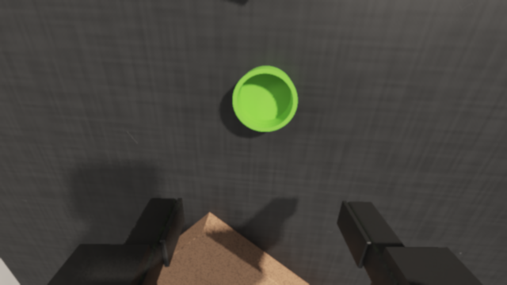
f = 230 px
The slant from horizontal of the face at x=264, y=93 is 0°.
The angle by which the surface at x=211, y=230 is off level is 90°.
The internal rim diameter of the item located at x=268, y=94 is 3.0 centimetres.
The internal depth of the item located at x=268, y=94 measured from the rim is 1.0 centimetres.
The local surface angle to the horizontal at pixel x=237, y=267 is 0°.
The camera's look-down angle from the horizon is 62°.
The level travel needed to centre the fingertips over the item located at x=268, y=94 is 4.7 centimetres.
